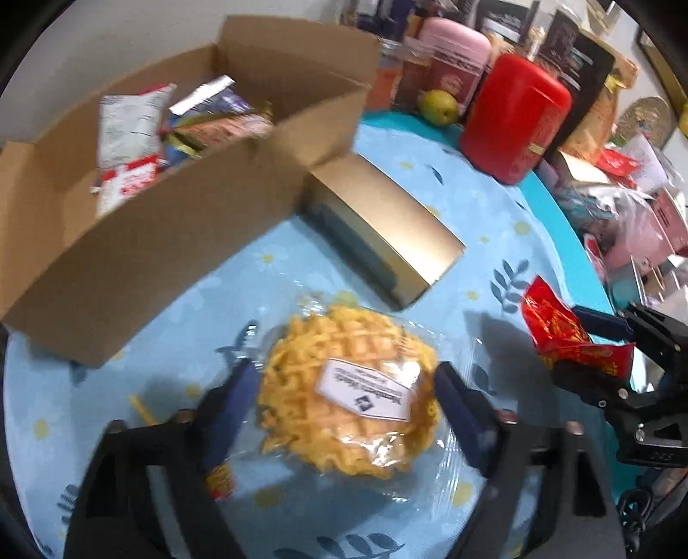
> What is the distance between the camera and the point at x=331, y=200 (cm)?
roughly 15.0 cm
> Say the depth of the point at x=320, y=91. (Unit: cm)
roughly 15.2 cm
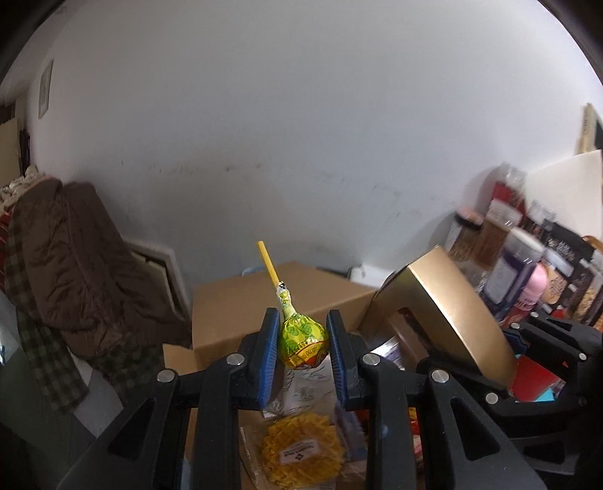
> What is the distance between the camera and the point at x=245, y=368 (cm)?
roughly 7.4 cm
> Say the depth of the point at x=122, y=256. (Unit: cm)
roughly 51.6 cm
